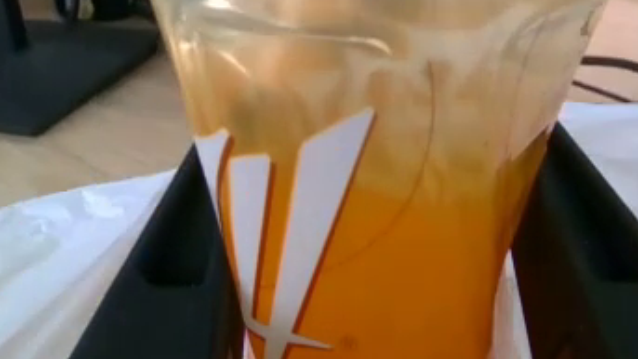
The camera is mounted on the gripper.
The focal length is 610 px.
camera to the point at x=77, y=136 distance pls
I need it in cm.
about 35.2cm
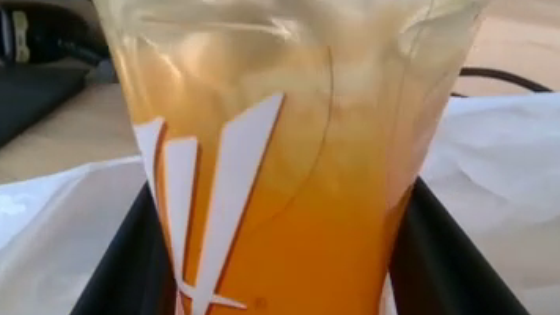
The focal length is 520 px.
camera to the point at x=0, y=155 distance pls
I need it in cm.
about 33.4cm
